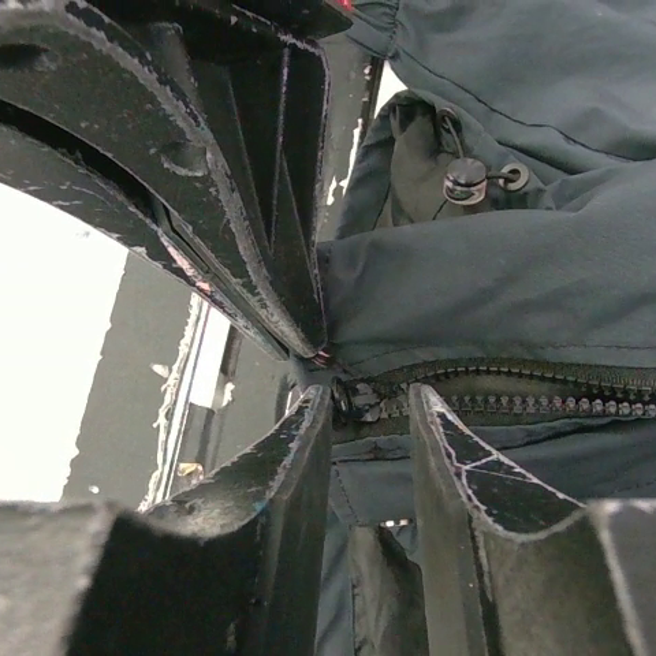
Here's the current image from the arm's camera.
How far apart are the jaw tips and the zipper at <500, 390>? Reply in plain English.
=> From the fingertips, the distance to the zipper at <500, 390> comes to 4 cm.
